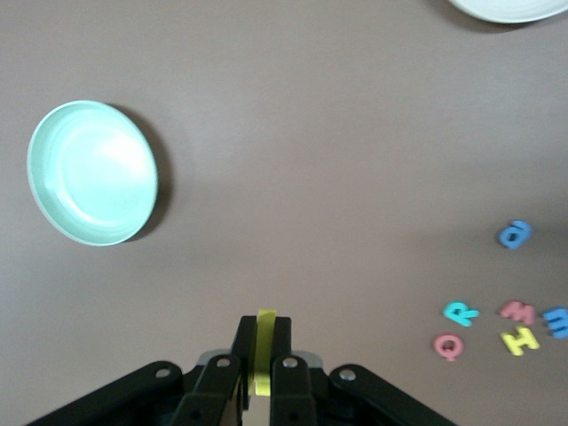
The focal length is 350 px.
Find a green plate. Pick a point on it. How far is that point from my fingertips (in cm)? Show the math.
Where the fingertips would meet: at (265, 346), depth ≈ 16.4 cm
Green plate: at (91, 166), depth ≈ 49.1 cm
Ahead = object depth - fingertip depth = 49.1 - 16.4 = 32.7 cm
Right of the fingertips ≈ -27.0 cm
Down from the fingertips ≈ -13.5 cm
Total distance = √(ahead² + right² + down²) = √(32.7² + (-27.0)² + (-13.5)²) = 44.5 cm
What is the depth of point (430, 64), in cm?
39.0
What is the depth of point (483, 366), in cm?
45.4
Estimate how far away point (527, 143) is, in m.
0.389
